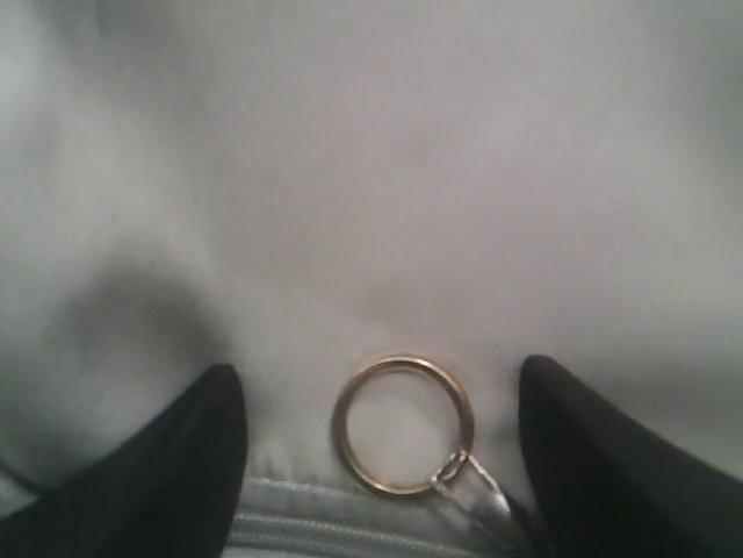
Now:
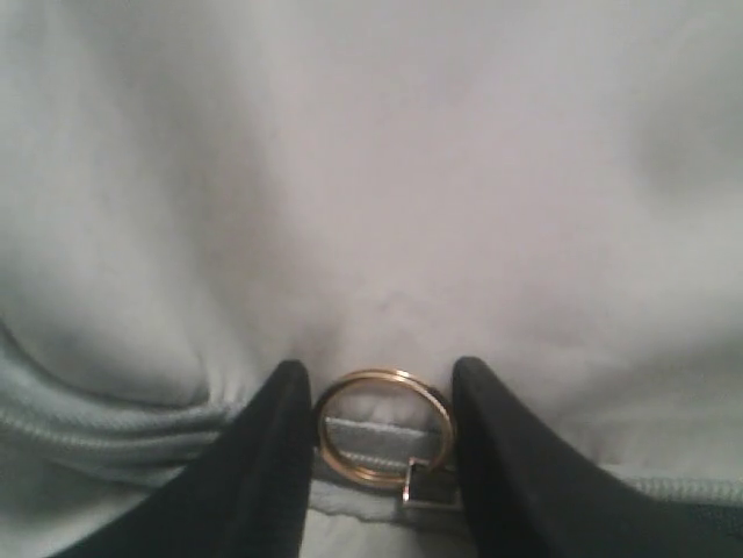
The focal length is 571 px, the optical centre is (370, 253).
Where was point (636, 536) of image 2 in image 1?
on the gripper
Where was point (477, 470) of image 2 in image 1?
on the gripper
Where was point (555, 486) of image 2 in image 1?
on the gripper
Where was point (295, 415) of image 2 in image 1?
on the gripper
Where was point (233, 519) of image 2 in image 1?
on the gripper
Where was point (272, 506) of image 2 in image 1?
on the gripper
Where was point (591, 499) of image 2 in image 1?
on the gripper
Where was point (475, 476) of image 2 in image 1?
on the gripper
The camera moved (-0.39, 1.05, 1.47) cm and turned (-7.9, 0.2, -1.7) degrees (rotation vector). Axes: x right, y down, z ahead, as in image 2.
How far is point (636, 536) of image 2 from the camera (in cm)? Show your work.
Match in image 1: it moves with the camera, so can't triangulate
Depth by eye ≈ 5.9 cm
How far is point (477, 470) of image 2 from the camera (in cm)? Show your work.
Match in image 1: it moves with the camera, so can't triangulate
Depth by eye ≈ 7.7 cm
